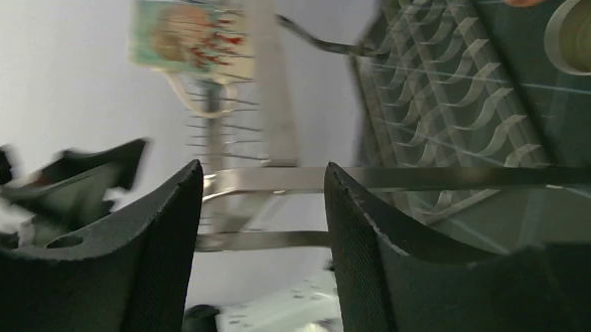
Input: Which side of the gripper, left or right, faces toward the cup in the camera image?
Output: Right.
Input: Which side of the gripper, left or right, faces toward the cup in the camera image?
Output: Right.
